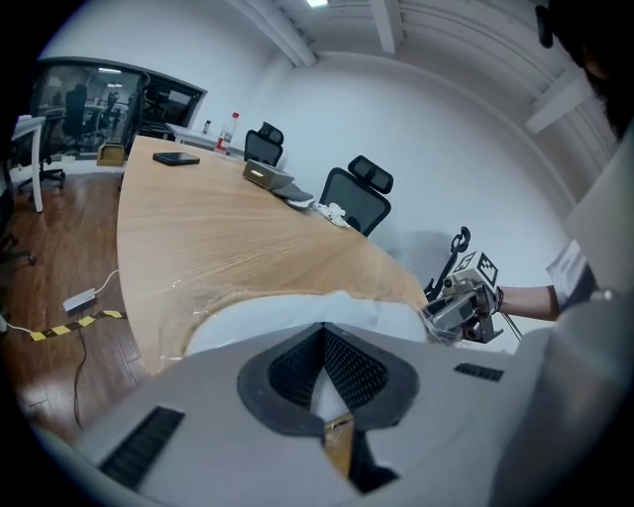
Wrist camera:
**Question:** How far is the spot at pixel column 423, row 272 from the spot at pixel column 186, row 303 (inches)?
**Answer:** roughly 67.6in

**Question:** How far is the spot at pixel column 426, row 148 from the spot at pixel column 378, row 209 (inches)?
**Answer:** roughly 35.6in

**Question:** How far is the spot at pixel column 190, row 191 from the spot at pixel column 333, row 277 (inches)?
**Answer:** roughly 12.2in

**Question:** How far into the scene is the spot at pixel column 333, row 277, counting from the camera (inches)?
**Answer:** 9.8in or so.

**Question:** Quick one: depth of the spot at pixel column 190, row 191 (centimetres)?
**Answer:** Roughly 21.9cm from the viewpoint.

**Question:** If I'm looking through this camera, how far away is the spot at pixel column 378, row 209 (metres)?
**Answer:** About 1.070m from the camera.

